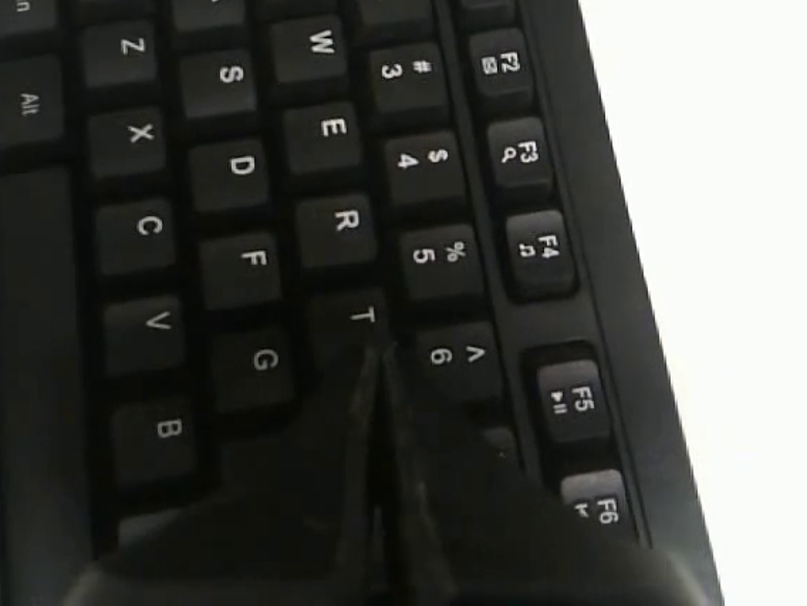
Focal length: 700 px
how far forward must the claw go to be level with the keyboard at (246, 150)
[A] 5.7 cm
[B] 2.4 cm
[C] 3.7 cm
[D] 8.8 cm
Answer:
[C]
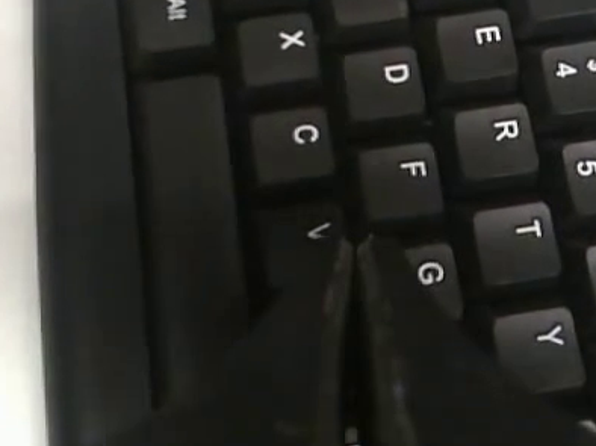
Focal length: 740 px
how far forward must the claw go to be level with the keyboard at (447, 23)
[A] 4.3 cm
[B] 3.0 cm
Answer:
[A]
